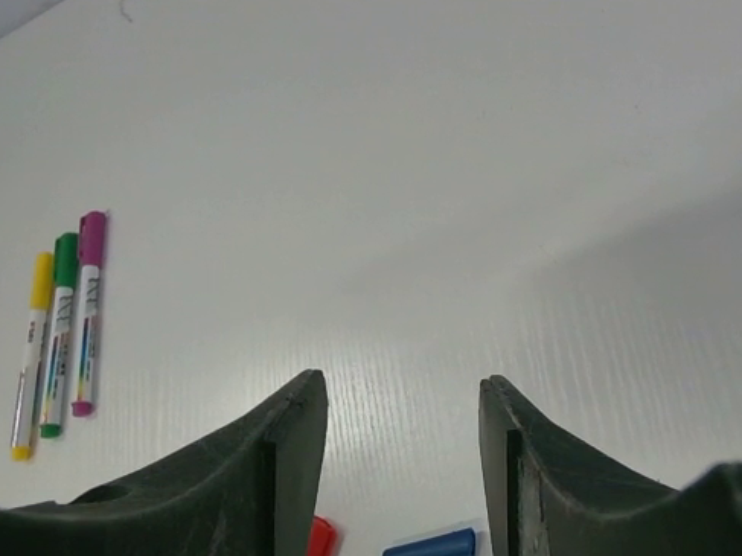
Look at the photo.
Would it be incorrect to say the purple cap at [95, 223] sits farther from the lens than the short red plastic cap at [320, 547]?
No.
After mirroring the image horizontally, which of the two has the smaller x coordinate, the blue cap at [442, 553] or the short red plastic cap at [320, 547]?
The blue cap.
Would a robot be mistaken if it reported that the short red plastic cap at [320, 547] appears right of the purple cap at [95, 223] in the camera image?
No.
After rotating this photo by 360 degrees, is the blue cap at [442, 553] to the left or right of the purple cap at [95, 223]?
Right.
